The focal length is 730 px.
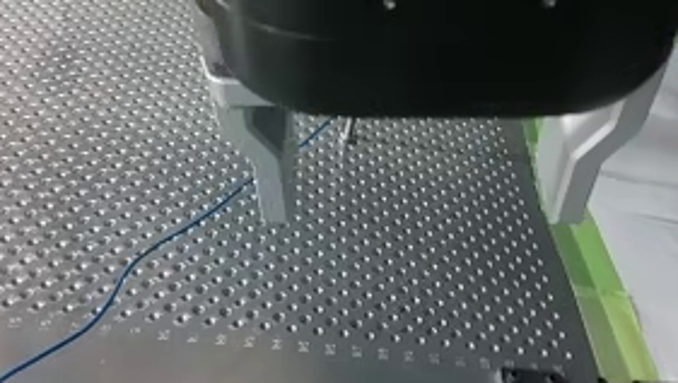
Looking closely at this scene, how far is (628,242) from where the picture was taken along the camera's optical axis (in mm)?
700

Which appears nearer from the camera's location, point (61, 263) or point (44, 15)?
point (61, 263)

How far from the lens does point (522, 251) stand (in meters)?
0.660

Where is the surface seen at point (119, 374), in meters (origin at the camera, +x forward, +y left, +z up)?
(0.498, 0.146, -0.122)

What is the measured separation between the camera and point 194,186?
0.649 m

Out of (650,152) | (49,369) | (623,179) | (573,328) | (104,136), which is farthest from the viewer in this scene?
(650,152)

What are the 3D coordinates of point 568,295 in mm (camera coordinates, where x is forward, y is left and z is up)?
(628, -197, -89)

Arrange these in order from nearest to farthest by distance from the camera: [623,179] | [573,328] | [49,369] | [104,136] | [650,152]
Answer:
1. [49,369]
2. [573,328]
3. [104,136]
4. [623,179]
5. [650,152]

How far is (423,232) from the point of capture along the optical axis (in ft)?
2.150

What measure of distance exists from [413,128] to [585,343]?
0.950 ft

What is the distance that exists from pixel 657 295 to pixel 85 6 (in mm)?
674

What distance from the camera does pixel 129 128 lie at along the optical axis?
69.1 centimetres

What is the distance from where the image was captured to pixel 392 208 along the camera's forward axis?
67.3 cm

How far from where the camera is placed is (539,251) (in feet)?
2.179

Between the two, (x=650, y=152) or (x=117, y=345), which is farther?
(x=650, y=152)

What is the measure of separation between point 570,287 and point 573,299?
0.013 meters

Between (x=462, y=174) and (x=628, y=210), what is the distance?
176mm

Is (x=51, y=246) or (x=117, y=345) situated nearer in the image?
(x=117, y=345)

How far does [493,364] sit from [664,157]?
1.373 ft

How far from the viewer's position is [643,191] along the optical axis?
772mm

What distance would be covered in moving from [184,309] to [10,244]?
0.469ft

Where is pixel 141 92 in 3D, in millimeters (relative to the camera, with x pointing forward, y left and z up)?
(738, 197, 99)

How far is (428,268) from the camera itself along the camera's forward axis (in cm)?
62.3
